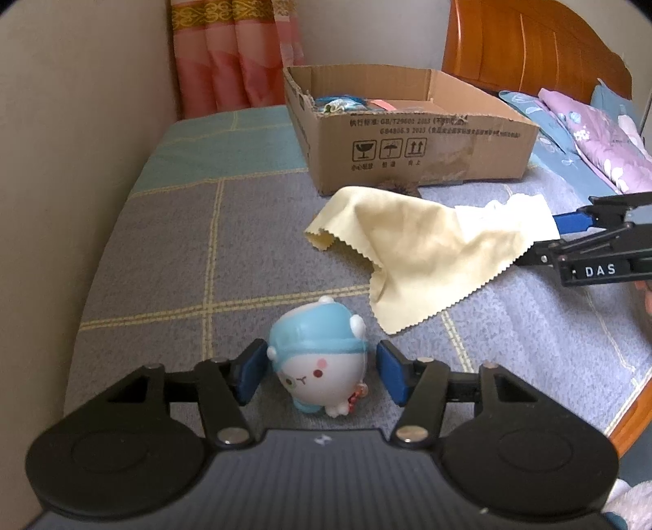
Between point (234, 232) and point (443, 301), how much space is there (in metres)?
0.16

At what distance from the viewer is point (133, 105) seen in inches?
12.42

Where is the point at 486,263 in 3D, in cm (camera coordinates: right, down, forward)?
(11.5, -0.8, 19.3)

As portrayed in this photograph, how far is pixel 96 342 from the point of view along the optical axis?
160 mm

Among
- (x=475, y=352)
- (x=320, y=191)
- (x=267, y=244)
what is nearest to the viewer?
(x=475, y=352)

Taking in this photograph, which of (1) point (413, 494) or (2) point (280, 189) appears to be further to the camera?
(2) point (280, 189)

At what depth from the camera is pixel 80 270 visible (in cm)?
19.3

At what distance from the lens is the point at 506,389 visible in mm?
78

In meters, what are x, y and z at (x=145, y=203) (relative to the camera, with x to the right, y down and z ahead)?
(-0.175, -0.070, 0.256)

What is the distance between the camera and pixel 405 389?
0.10 m

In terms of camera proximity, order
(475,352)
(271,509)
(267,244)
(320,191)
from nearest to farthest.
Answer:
(271,509) → (475,352) → (267,244) → (320,191)

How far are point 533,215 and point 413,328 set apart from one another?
158 mm

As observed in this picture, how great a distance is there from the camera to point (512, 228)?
19.3 cm

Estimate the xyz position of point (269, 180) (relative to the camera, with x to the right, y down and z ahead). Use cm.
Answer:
(-5.1, -8.9, 27.5)

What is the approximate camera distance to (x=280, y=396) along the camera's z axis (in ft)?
0.48

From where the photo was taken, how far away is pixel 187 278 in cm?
19.7

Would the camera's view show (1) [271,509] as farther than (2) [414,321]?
No

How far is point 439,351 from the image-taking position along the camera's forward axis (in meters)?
0.17

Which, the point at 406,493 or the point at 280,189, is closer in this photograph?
the point at 406,493

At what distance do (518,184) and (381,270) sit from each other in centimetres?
24.3

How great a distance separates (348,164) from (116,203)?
9.82 inches

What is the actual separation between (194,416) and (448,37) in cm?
129.4

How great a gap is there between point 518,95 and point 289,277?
4.080 ft
